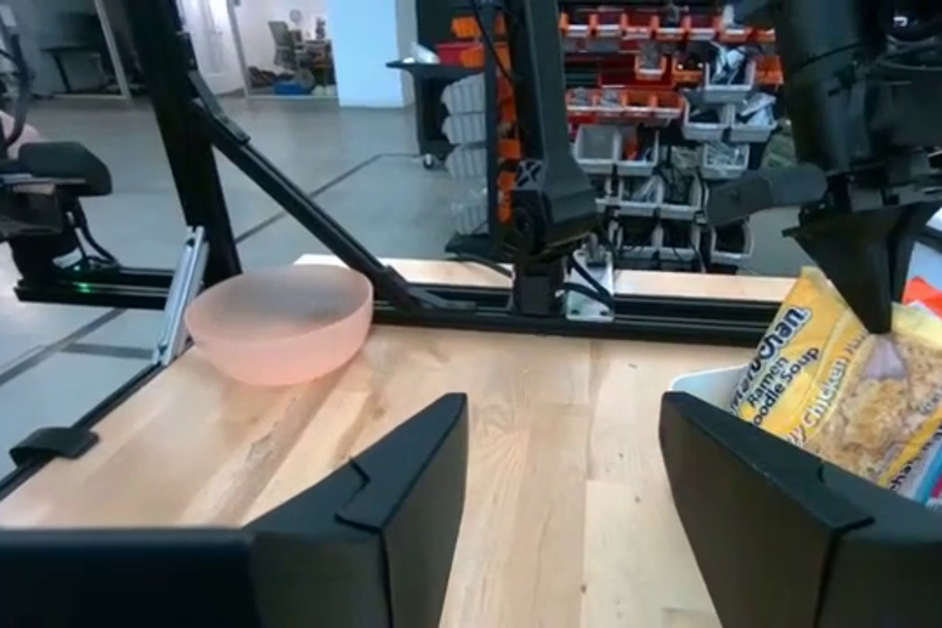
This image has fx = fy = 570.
Would the gripper have to move left or right to meet the packet at pixel column 848, row 391? Tell me briefly.
=> Should be right.
After going 400 mm forward, am I still short of the packet at pixel column 848, row 391? Reply YES or NO.
=> NO
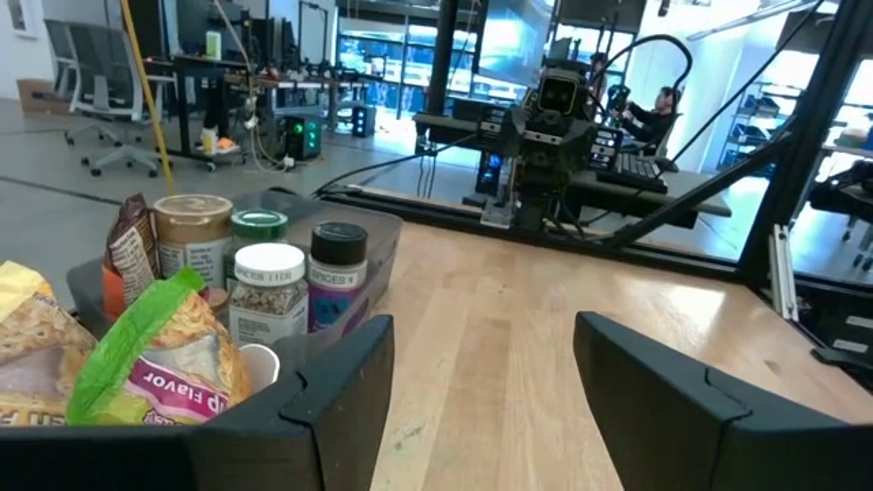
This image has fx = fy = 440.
Would the gripper have to move left or right to meet the packet at pixel column 165, row 373? Tell me briefly.
=> Should be left.
After going 400 mm forward, am I still short of the cork-topped jar at pixel column 193, row 216? Reply YES or NO.
=> NO
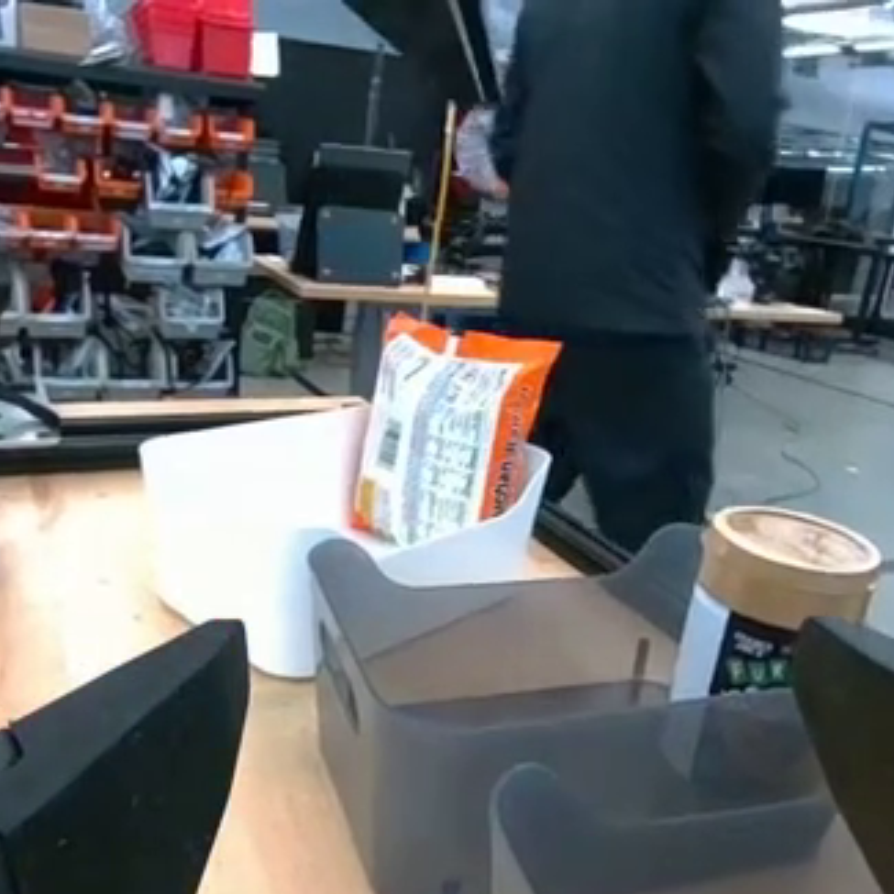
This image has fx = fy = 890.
Would the gripper have to move left or right to meet the brown lid? Tell me briefly.
=> Should be right.
After going 300 mm forward, am I still short of the brown lid? Reply YES or NO.
=> NO
